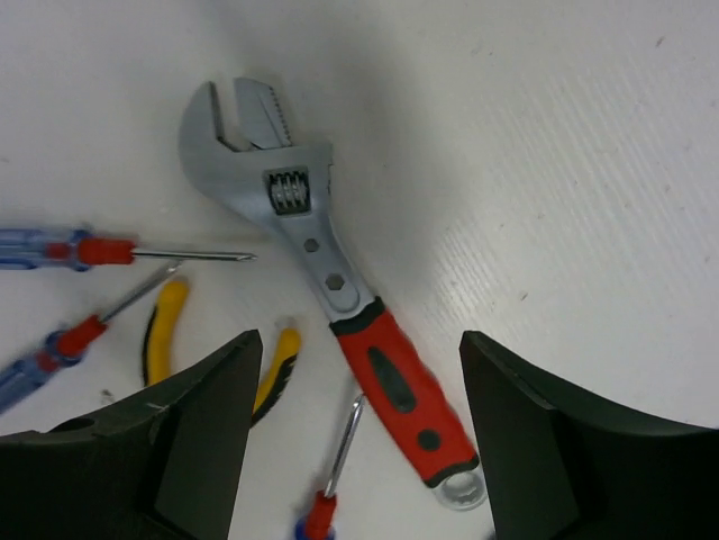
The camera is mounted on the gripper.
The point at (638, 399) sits 240 mm from the camera.
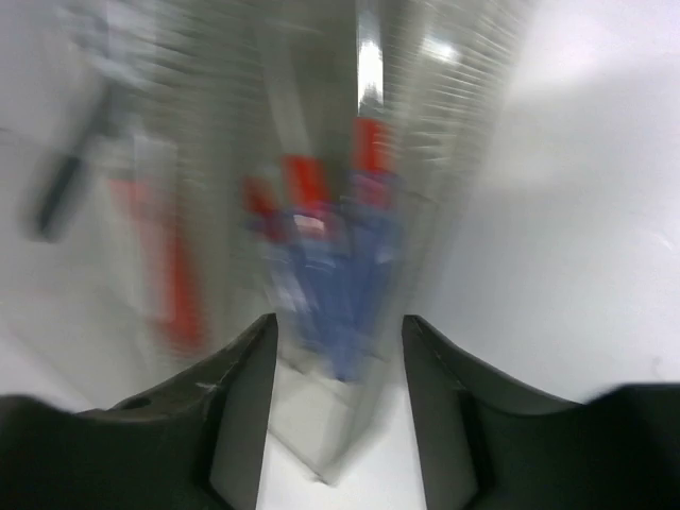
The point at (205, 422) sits 69 mm from the camera.
